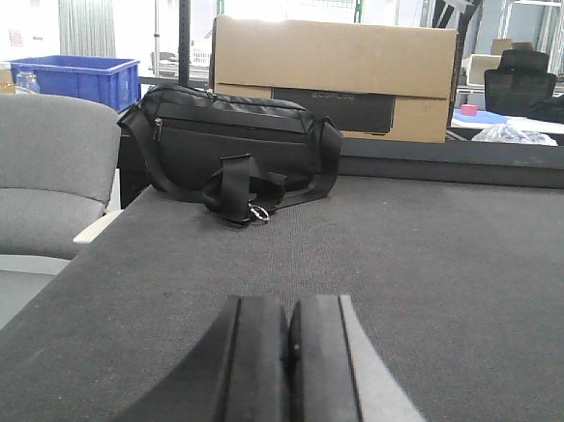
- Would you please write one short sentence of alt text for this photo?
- A black bag with a strap rests on a dark surface in front of a cardboard box.
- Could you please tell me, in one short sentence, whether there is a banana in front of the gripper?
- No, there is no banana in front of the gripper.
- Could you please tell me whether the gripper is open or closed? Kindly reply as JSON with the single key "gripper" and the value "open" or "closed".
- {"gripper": "closed"}
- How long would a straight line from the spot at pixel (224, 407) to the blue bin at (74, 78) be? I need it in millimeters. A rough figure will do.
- 1469 millimetres.
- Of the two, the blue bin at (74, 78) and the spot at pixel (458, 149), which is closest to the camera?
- The spot at pixel (458, 149).
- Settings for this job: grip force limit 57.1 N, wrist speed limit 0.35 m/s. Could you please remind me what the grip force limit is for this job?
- 57.1 N
